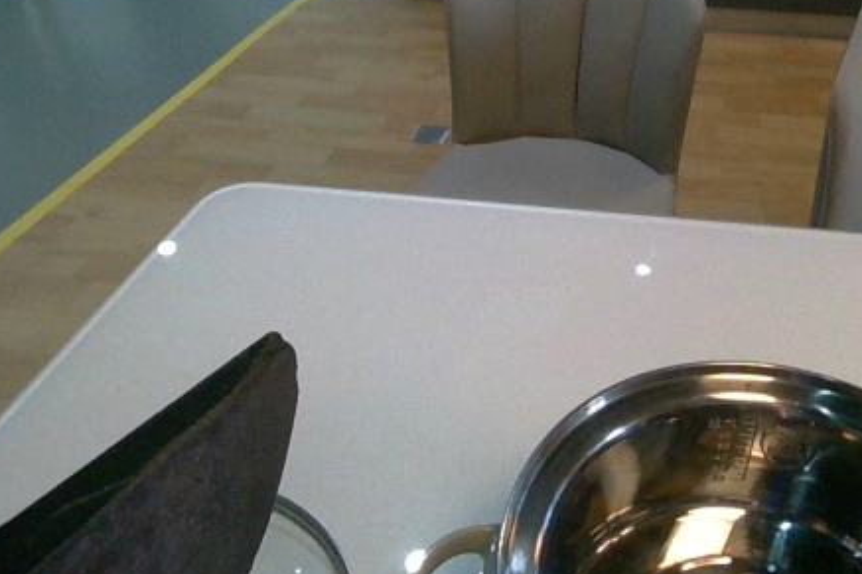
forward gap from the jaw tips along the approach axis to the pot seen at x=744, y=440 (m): 0.207
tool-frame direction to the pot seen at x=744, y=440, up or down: down
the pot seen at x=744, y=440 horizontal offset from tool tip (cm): right by 9.3
